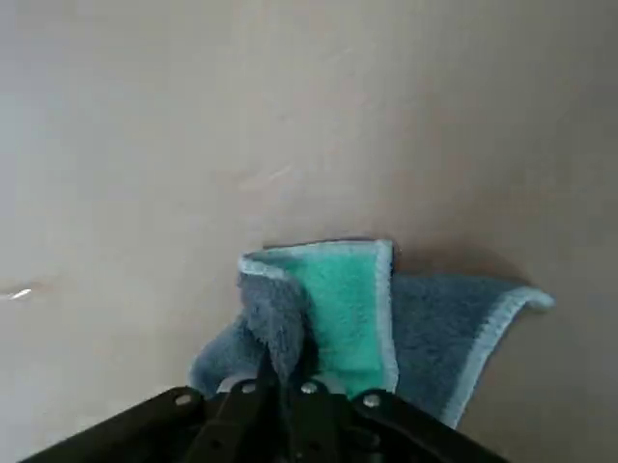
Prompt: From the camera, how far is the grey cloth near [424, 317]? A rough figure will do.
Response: Approximately 130 millimetres

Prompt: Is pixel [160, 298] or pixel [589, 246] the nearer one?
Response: Pixel [589, 246]

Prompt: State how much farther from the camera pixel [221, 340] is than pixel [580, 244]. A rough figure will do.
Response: Approximately 26 millimetres

